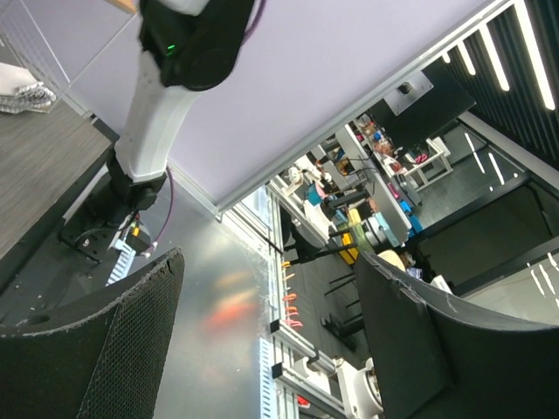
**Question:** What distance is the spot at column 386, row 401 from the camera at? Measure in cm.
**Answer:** 10.8 centimetres

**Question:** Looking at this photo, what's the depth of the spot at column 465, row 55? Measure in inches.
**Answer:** 175.1 inches

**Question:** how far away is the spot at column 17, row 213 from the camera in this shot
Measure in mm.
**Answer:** 466 millimetres

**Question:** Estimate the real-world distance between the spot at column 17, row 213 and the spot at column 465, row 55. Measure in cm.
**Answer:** 527.9 centimetres

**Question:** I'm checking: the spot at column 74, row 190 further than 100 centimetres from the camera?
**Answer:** No

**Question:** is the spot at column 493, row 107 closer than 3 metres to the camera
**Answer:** No

